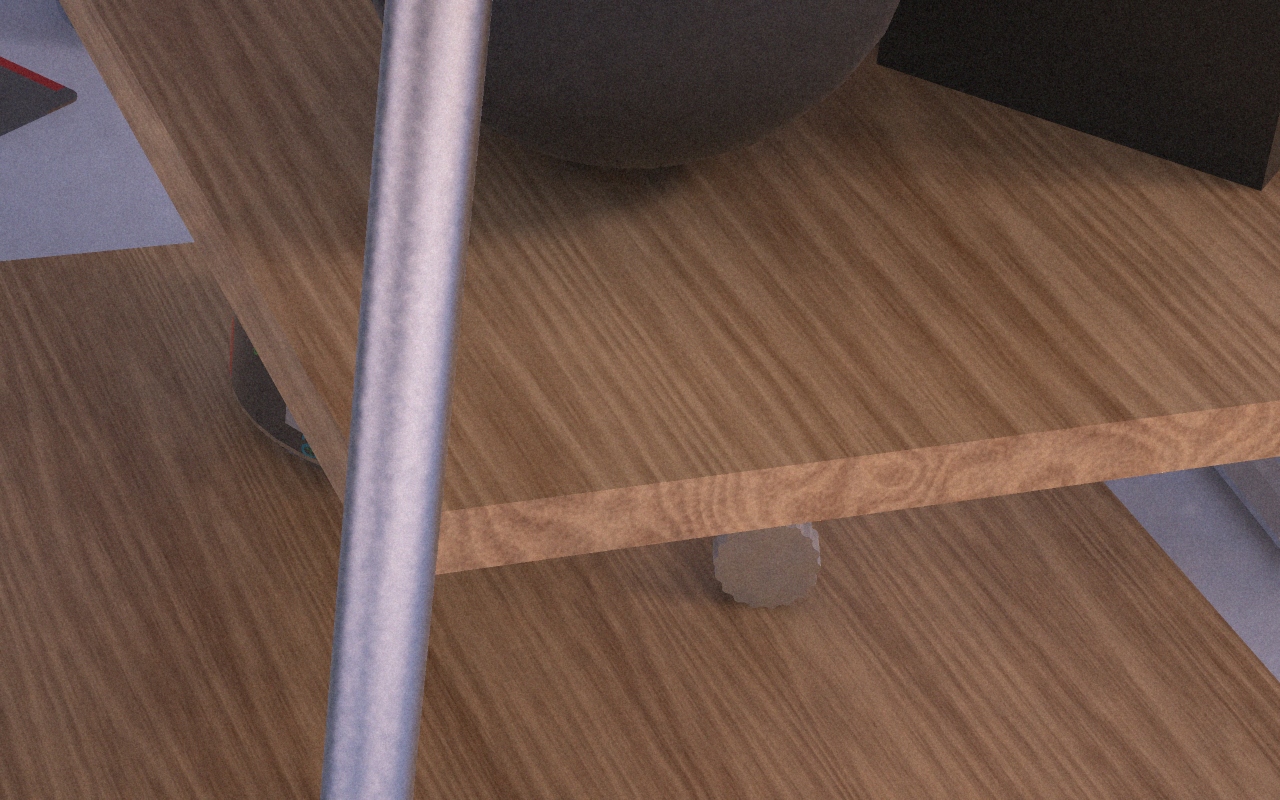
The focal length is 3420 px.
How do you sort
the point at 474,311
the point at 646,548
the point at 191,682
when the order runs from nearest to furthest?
the point at 474,311 → the point at 191,682 → the point at 646,548

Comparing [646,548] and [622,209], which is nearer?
[622,209]

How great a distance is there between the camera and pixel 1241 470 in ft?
2.214

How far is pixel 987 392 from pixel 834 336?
0.018m

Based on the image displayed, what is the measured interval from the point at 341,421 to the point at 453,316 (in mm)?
33

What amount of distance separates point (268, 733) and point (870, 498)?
0.778 feet

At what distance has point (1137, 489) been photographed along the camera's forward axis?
679 mm

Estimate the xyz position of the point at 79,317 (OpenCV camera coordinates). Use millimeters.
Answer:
(-110, -16, 674)

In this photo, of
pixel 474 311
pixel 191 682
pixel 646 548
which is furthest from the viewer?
pixel 646 548

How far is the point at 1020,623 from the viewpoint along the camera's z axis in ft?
2.041

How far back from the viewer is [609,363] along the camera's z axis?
1.181 feet

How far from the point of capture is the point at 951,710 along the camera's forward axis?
59.7 cm

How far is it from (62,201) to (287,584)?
0.154 metres

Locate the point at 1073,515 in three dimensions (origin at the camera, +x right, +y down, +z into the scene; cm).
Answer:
(8.3, 2.2, 65.5)

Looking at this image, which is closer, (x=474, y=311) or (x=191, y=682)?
(x=474, y=311)

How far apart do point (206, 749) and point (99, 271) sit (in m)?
0.155

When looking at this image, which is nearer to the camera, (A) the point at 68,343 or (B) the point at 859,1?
(B) the point at 859,1

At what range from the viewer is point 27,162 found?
74.0 centimetres

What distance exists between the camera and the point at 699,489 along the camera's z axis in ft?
1.129

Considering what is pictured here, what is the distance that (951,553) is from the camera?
0.639 m

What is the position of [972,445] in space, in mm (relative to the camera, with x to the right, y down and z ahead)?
(35, 5, 355)

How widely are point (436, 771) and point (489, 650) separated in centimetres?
3.6

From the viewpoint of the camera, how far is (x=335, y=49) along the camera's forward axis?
414 mm
